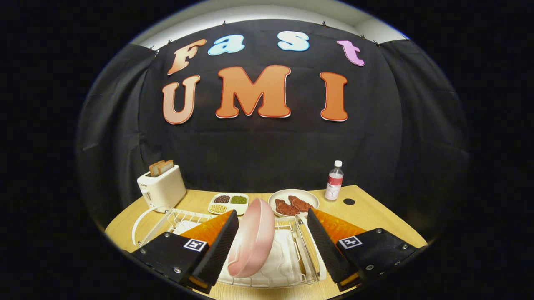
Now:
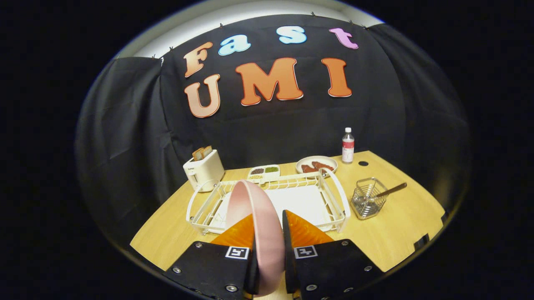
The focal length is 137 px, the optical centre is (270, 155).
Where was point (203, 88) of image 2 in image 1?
[181, 89]
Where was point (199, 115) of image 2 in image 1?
[170, 121]
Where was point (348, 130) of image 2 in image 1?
[338, 164]
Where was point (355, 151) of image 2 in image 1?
[341, 186]
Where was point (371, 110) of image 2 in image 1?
[366, 139]
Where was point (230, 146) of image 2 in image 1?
[197, 163]
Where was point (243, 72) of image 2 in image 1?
[226, 77]
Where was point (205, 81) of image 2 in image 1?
[184, 81]
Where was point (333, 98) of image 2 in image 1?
[325, 121]
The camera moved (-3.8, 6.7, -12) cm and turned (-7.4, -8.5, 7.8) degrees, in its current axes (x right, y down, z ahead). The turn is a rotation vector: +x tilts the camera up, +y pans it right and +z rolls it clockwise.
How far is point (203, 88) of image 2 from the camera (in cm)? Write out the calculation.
In image 1: (181, 89)
Lens distortion: too large to triangulate
Estimated depth ≈ 66.8 cm
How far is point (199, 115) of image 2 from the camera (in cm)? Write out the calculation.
In image 1: (170, 121)
Lens distortion: too large to triangulate
Estimated depth ≈ 74.7 cm
